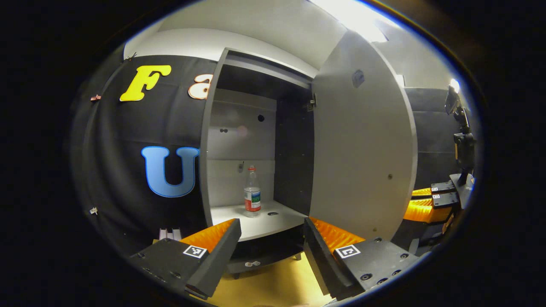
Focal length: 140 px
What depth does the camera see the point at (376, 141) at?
27.8 centimeters
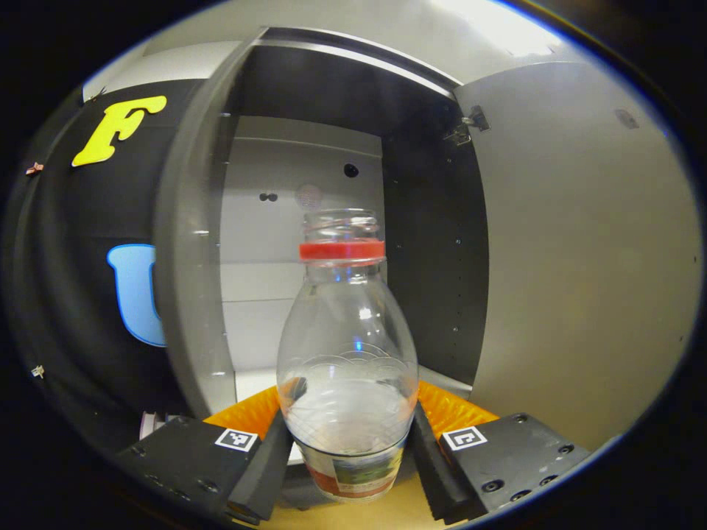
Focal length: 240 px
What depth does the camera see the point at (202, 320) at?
17.7 centimeters
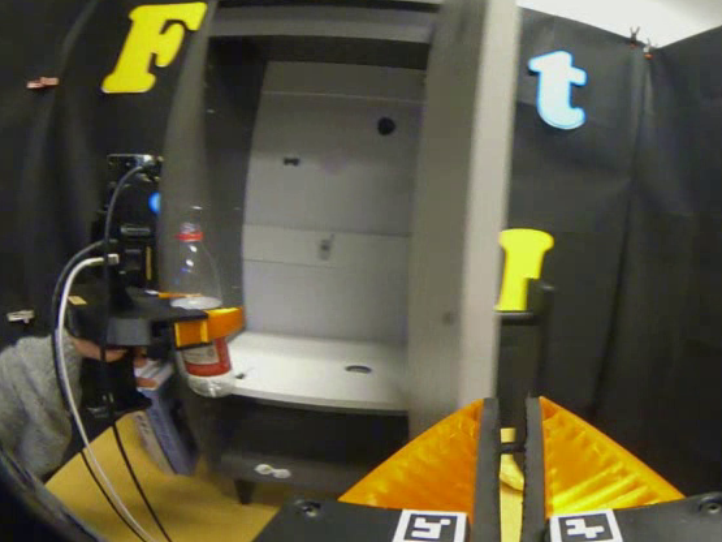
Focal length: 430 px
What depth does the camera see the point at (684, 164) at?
82.8 centimeters
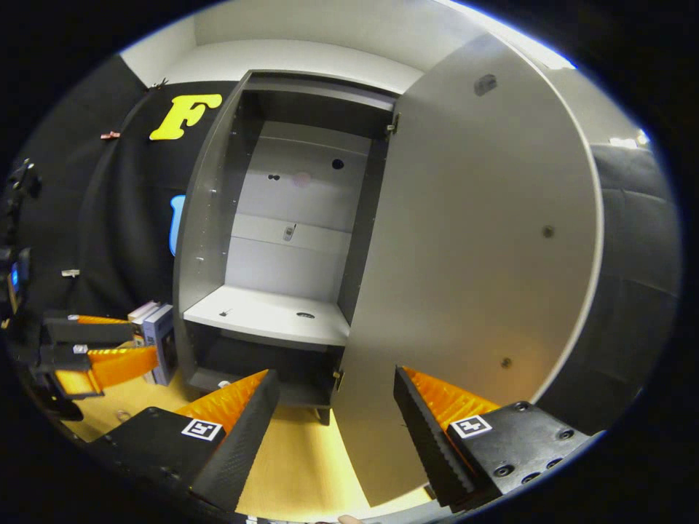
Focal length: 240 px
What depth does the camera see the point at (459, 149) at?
22.4 centimeters
